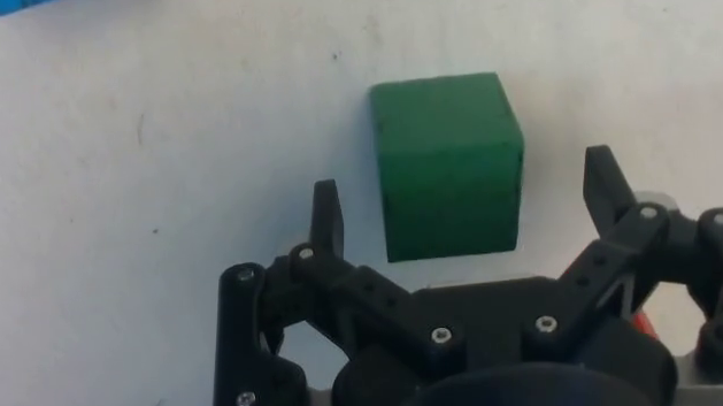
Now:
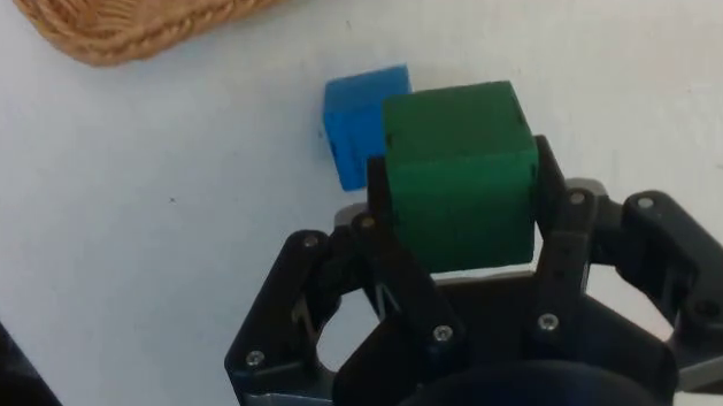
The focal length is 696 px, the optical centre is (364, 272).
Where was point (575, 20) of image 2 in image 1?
out of view
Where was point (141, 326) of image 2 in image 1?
out of view
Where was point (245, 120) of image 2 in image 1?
out of view
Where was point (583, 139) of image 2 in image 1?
out of view
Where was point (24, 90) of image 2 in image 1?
out of view
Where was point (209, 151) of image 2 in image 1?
out of view
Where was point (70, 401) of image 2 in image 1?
out of view
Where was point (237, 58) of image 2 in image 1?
out of view
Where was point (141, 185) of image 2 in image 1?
out of view
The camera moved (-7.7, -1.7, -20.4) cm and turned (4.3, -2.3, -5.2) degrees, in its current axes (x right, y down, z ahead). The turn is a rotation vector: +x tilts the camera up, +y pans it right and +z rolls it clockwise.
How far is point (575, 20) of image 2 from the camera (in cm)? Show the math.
Same point in image 1: out of view, so can't triangulate
Depth by eye: about 39.4 cm
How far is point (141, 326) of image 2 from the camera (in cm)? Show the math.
Same point in image 1: out of view, so can't triangulate
Depth by eye: about 54.2 cm
